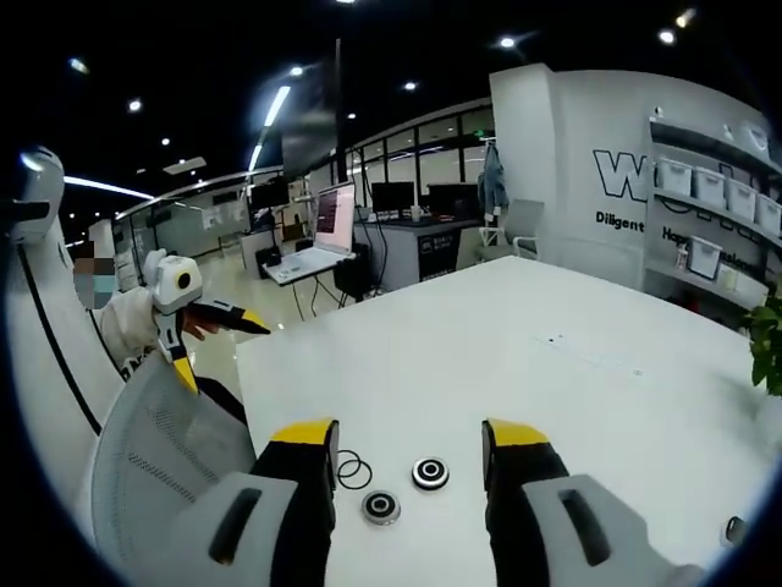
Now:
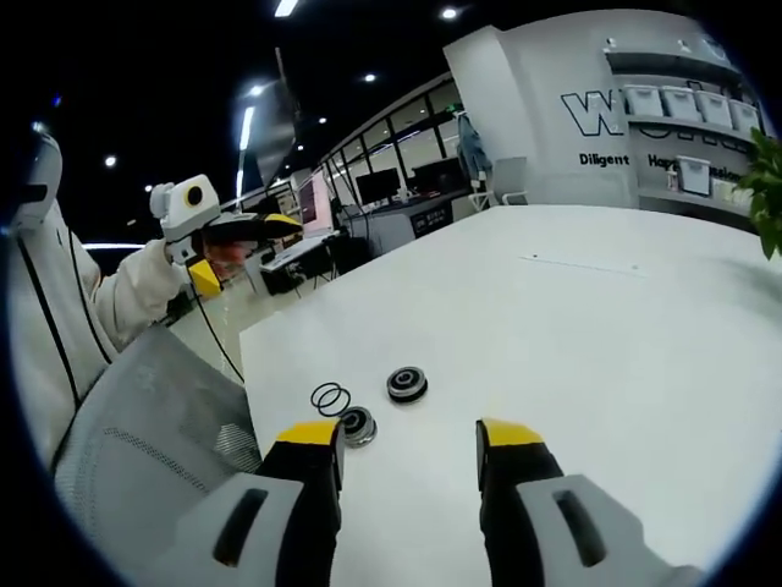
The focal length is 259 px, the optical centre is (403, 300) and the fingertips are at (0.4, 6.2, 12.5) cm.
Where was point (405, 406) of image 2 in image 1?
[429, 494]
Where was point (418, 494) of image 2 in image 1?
[437, 569]
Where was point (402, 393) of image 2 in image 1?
[428, 483]
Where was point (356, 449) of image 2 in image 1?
[381, 526]
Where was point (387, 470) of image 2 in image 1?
[409, 549]
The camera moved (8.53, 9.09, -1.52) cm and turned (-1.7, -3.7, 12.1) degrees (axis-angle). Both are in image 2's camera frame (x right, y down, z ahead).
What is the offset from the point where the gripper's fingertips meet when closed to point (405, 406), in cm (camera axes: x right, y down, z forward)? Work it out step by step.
Match in image 1: (429, 494)
Lens distortion: too large to triangulate
Depth ≈ 25.4 cm
Right of the camera ≈ 0.2 cm
Down from the camera ≈ 11.1 cm
Offset = (right, down, depth) − fingertips = (0.2, 11.1, 25.4) − (0.4, 6.2, 12.5) = (-0.2, 4.9, 12.9) cm
If I closed now, would that point be between the fingertips? no
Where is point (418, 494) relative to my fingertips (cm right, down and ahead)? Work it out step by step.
Match in image 1: (437, 569)
Lens distortion: too large to triangulate
Depth ≈ 16.0 cm
Right of the camera ≈ 1.1 cm
Down from the camera ≈ 15.2 cm
Offset = (right, down, depth) − fingertips = (1.1, 15.2, 16.0) − (0.4, 6.2, 12.5) = (0.7, 9.0, 3.5) cm
If I closed now, would that point be between the fingertips? no
